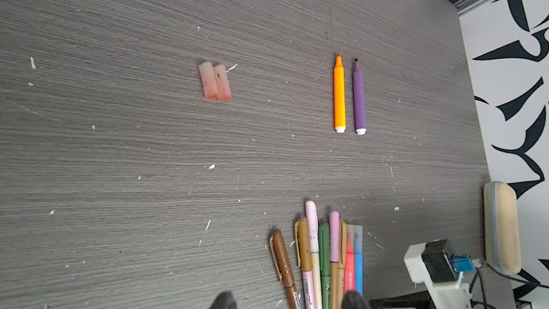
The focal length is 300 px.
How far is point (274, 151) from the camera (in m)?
0.381
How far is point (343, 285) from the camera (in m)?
0.386
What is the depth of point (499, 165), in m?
0.765
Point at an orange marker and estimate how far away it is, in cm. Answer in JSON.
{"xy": [339, 67], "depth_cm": 46.9}
